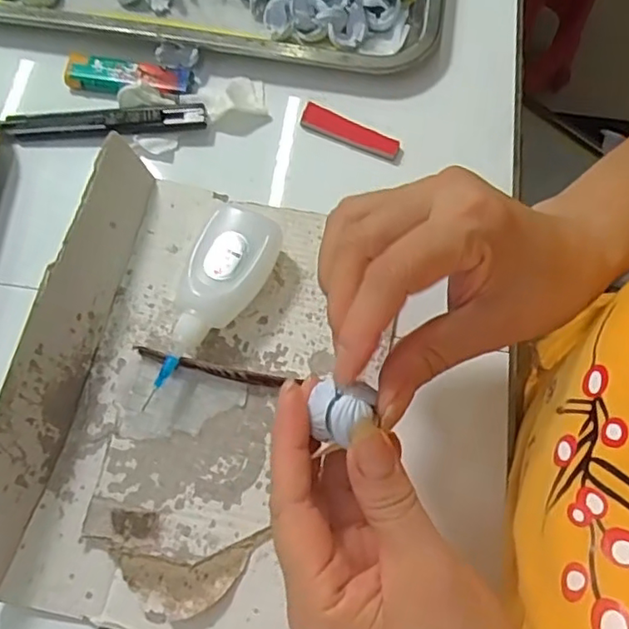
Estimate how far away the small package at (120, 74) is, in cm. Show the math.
Edges: (64, 70), (192, 86)
True size ≈ 8.3 cm
Size in pixels = √((192 − 64)² + (86 − 70)²) = 129 px
Focal length ≈ 590 px
Depth = focal length × true size / size in pixels = 590 × 8.3 / 129 = 38.0 cm
